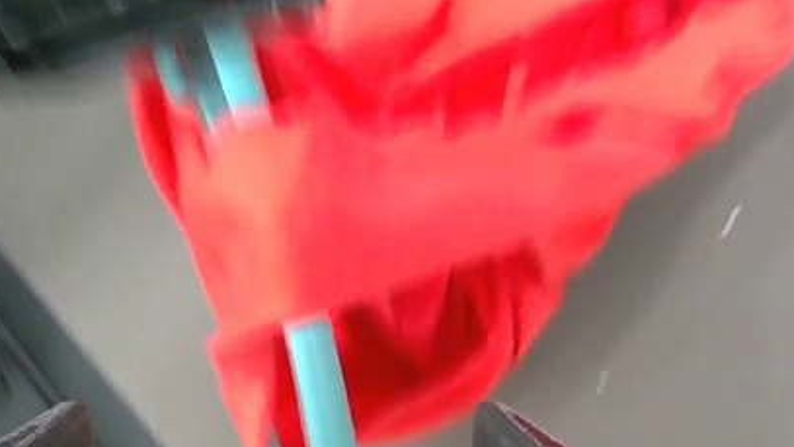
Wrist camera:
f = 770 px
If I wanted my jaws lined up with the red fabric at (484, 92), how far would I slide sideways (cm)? 9.8 centimetres to the right
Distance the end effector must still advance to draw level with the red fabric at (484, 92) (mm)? 256 millimetres
